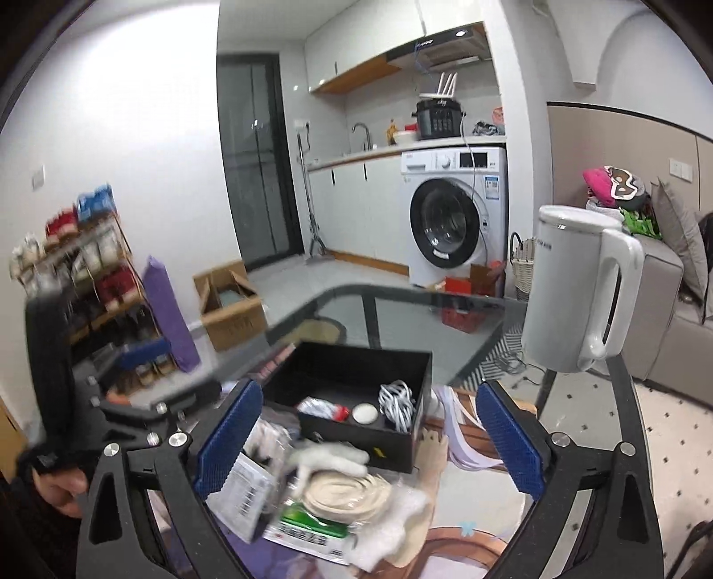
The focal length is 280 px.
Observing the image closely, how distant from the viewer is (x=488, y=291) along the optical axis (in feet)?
4.271

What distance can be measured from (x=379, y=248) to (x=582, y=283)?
1810 mm

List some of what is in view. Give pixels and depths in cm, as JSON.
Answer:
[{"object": "coil", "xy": [347, 495], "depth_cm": 20.7}]

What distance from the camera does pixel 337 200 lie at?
7.004ft

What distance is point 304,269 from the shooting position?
7.861 ft

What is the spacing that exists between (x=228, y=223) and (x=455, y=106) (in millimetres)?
1484

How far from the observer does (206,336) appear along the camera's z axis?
1.458 meters

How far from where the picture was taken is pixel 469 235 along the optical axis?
3.984 feet

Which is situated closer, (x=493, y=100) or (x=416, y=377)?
(x=416, y=377)

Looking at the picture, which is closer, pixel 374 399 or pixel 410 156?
pixel 374 399

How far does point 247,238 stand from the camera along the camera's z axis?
2178 mm

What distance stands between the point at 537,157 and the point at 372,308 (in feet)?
3.679

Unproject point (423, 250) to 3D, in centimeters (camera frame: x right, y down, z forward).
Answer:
(30.7, -33.4, 151.9)

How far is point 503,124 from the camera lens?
1025mm

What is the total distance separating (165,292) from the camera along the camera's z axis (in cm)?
103.3

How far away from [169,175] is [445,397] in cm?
165.4

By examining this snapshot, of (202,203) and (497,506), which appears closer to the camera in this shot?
(497,506)

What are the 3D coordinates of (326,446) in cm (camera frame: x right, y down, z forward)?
(-4.3, 13.6, 24.6)
